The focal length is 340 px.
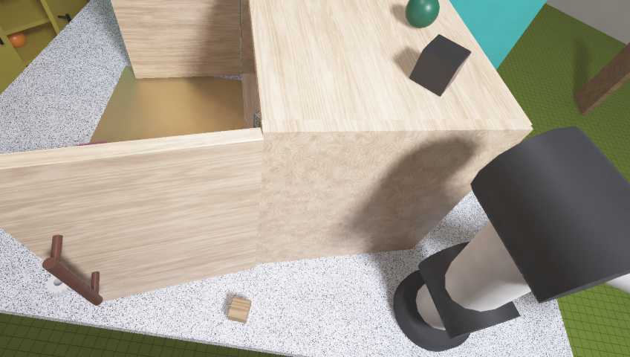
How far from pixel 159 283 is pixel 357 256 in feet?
1.02

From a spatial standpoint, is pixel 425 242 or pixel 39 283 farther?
pixel 425 242

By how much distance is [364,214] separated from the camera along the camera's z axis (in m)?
0.46

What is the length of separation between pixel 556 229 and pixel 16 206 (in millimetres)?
394

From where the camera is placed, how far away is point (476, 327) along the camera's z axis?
0.40 metres

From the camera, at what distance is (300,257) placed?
557mm

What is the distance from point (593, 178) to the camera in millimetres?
222

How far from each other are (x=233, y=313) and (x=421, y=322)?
27.3cm

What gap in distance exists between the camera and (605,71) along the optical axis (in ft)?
6.23

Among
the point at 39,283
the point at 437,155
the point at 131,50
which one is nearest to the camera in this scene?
the point at 437,155

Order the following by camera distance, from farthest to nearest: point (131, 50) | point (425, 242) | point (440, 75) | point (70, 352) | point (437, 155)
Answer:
point (70, 352) > point (131, 50) > point (425, 242) > point (437, 155) > point (440, 75)

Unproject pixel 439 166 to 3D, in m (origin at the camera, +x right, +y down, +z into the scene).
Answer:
(0.140, -0.014, 0.387)

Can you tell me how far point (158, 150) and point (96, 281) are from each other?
9.05 inches

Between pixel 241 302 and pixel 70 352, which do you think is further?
pixel 70 352

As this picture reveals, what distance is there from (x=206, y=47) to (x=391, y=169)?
20.53 inches

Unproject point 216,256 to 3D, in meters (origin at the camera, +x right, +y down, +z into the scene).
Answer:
(-0.133, 0.106, 0.464)

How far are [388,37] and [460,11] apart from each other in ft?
1.86

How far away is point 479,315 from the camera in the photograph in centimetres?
40.3

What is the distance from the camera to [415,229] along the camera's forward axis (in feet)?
1.76

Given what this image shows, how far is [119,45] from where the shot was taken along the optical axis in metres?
0.78

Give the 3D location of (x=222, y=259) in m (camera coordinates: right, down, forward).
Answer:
(-0.129, 0.113, 0.479)

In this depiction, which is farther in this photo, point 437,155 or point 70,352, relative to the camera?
point 70,352

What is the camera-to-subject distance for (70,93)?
26.76 inches
